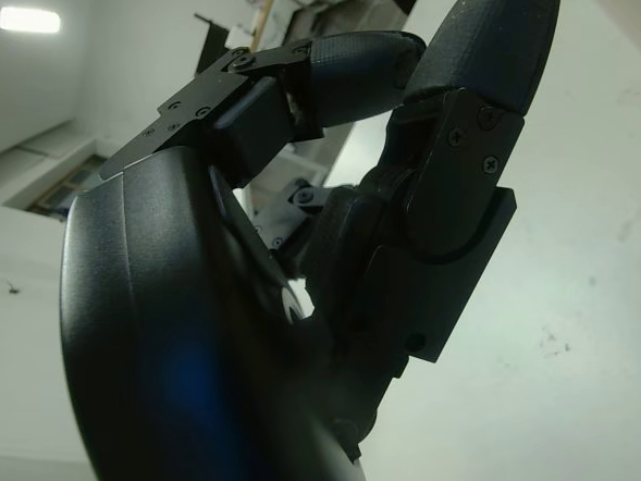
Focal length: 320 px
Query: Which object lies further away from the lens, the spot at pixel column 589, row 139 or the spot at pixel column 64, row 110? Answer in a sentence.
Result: Between the spot at pixel column 589, row 139 and the spot at pixel column 64, row 110, the object deeper in the scene is the spot at pixel column 64, row 110.
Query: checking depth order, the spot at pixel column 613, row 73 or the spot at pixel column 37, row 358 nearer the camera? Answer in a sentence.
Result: In the depth comparison of the spot at pixel column 613, row 73 and the spot at pixel column 37, row 358, the closer one is the spot at pixel column 613, row 73.
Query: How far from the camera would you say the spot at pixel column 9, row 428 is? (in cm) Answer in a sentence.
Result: In camera coordinates, the spot at pixel column 9, row 428 has a depth of 114.5 cm.
